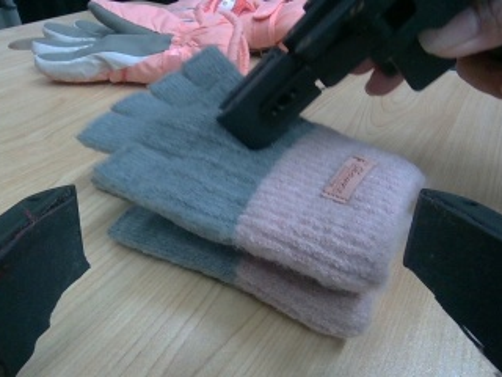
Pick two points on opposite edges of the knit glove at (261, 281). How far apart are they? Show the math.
True span: about 11.7 cm
Opposite edges: (112, 227), (368, 320)
Span in the image = sqrt((368 - 112)^2 + (320 - 227)^2) = 272 px
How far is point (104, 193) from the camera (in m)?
0.194
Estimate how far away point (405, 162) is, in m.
0.138
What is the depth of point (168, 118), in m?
0.166
